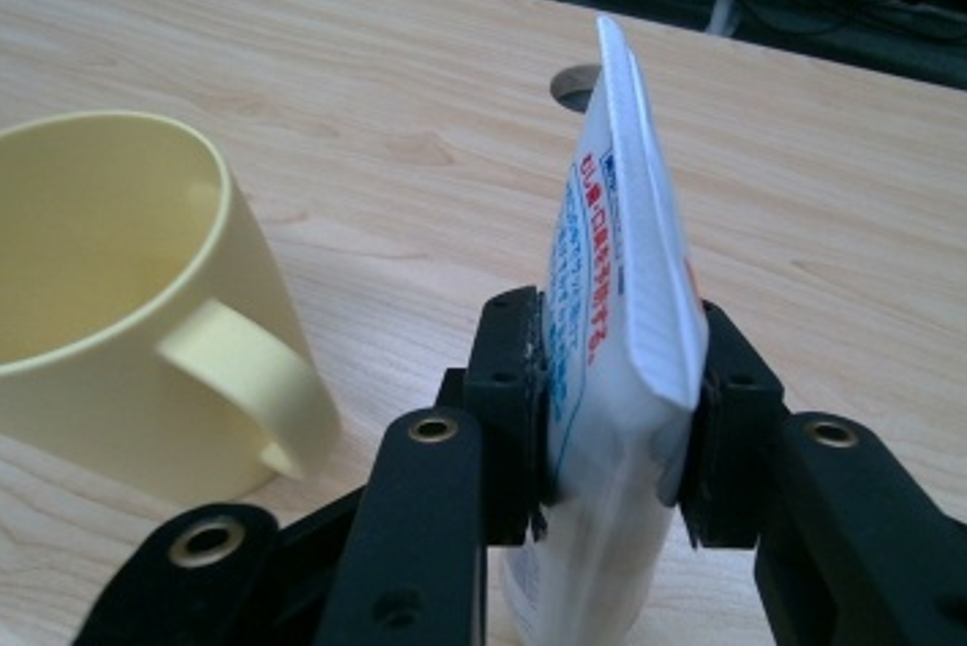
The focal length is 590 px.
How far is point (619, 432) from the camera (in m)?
0.071
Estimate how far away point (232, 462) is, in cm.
18.0
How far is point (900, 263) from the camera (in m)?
0.264
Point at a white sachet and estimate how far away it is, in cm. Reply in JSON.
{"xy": [625, 323], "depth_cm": 7.1}
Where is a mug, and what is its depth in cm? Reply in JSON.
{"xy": [143, 366], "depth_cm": 13.0}
